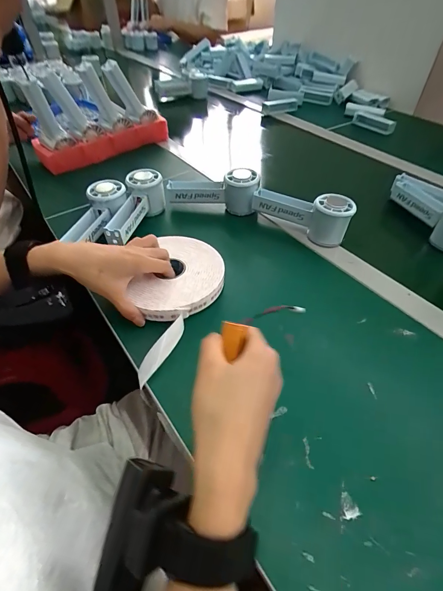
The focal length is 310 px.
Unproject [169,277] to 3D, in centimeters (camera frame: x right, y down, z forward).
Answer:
(-6.6, -2.3, 39.7)

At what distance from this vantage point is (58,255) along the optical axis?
1.085ft

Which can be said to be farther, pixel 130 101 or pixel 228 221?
pixel 130 101

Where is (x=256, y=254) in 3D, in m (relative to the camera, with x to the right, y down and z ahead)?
(0.051, -0.061, 0.461)

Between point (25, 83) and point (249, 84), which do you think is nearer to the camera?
point (25, 83)

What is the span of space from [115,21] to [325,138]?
3.923 feet

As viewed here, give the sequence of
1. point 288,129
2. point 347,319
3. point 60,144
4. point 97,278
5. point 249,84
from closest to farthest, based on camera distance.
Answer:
point 97,278 < point 347,319 < point 60,144 < point 288,129 < point 249,84

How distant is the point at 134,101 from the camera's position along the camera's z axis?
662mm

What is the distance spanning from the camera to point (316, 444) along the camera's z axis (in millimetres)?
280

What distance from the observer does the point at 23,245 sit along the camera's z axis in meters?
0.331

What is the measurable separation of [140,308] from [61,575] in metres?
0.229

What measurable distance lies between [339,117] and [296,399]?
0.845m

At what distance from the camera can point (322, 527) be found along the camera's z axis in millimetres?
241

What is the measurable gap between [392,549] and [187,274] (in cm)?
32.2

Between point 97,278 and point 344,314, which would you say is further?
point 344,314

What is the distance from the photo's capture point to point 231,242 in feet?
1.580

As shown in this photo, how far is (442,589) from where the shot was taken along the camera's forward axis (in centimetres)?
21.6

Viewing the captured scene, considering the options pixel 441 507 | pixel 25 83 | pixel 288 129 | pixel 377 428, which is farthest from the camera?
pixel 288 129

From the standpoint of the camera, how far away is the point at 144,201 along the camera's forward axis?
0.498m

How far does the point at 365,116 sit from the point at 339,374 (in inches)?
30.62

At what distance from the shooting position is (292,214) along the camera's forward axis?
0.483m

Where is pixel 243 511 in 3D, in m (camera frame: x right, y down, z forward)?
(0.013, 0.129, 0.186)

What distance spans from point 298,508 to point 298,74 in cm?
121.0
